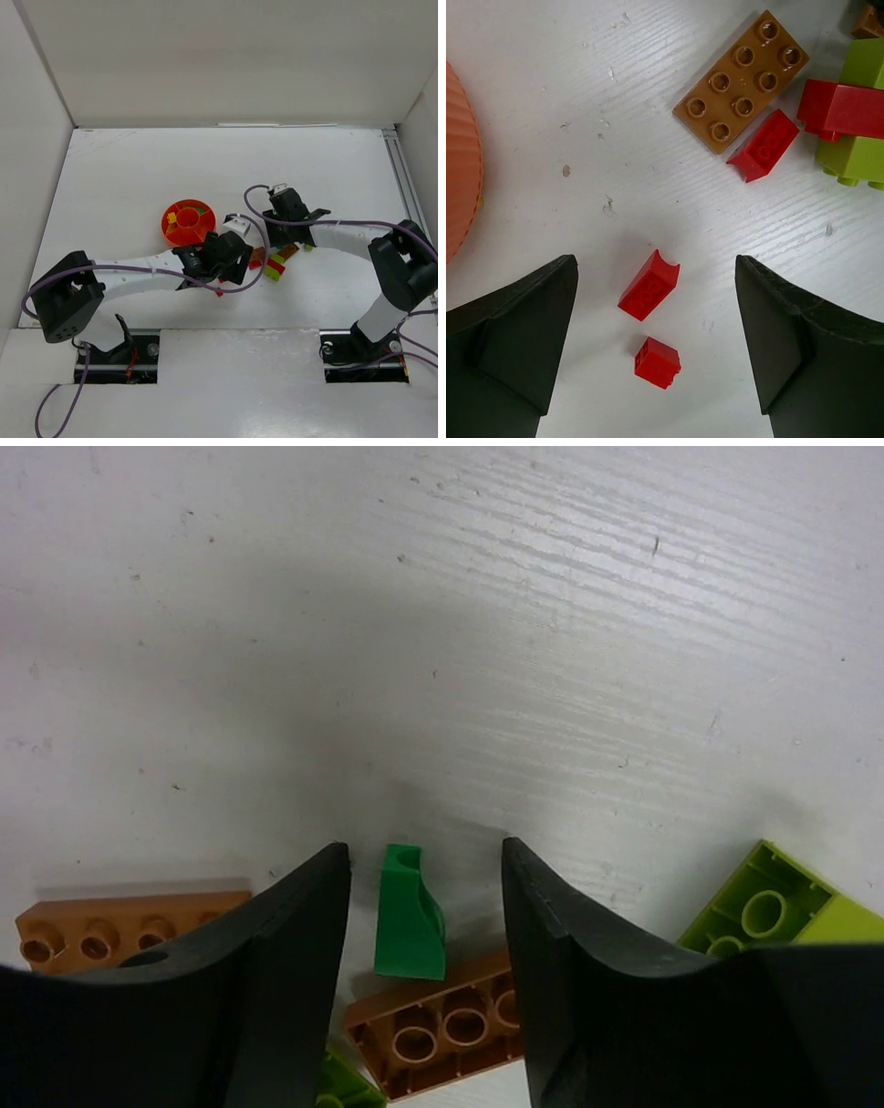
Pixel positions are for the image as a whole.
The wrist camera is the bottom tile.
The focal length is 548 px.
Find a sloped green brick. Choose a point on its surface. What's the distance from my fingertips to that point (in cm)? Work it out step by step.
Where the fingertips would meet: pixel (426, 852), depth: about 14.9 cm
Sloped green brick: pixel (410, 923), depth: about 14.2 cm
Forward = object depth - fingertip depth = 14.2 - 14.9 = -0.7 cm
Right of the fingertips: about -0.4 cm
Down from the fingertips: about 1.8 cm
Total distance = sqrt(forward^2 + right^2 + down^2) = sqrt((-0.7)^2 + (-0.4)^2 + 1.8^2) = 2.0 cm
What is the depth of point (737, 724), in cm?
14.1
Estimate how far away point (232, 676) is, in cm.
13.7
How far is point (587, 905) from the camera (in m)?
0.096
